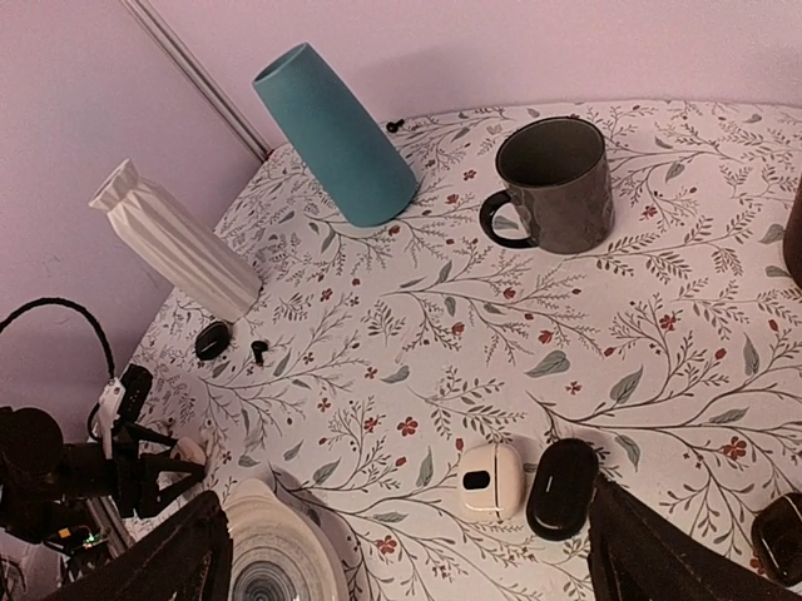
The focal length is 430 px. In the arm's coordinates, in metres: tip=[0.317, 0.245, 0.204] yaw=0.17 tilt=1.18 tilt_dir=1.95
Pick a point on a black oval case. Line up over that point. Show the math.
Black oval case: at (560, 495)
Going straight down, the gripper lands at: (547, 554)
Offset right in the picture: about 0.016 m
Offset up in the picture: about 0.034 m
Picture right, in the arm's axes = (cos(yaw), sin(yaw)) = (cos(0.17), sin(0.17)) = (0.986, 0.169)
Picture up, in the arm's axes = (-sin(yaw), cos(yaw)) = (-0.169, 0.986)
Move = offset right * picture right + offset up * picture up = 0.016 * (0.986, 0.169) + 0.034 * (-0.169, 0.986) = (0.010, 0.036) m
New position = tip + move = (0.317, 0.245) + (0.010, 0.036) = (0.327, 0.281) m
Length of the move = sqrt(0.010^2 + 0.036^2) = 0.037 m
Lined up before the move (within 0.02 m)? 0.037 >= 0.02, so no
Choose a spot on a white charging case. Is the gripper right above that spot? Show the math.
White charging case: at (491, 470)
Going straight down, the gripper lands at: (547, 554)
Offset right in the picture: about -0.025 m
Offset up in the picture: about 0.059 m
Picture right, in the arm's axes = (cos(yaw), sin(yaw)) = (cos(0.17), sin(0.17)) = (0.986, 0.169)
Picture up, in the arm's axes = (-sin(yaw), cos(yaw)) = (-0.169, 0.986)
Move = offset right * picture right + offset up * picture up = -0.025 * (0.986, 0.169) + 0.059 * (-0.169, 0.986) = (-0.035, 0.054) m
New position = tip + move = (0.317, 0.245) + (-0.035, 0.054) = (0.282, 0.299) m
Length of the move = sqrt((-0.035)^2 + 0.054^2) = 0.064 m
Lined up (within 0.02 m)? 0.064 >= 0.02, so no
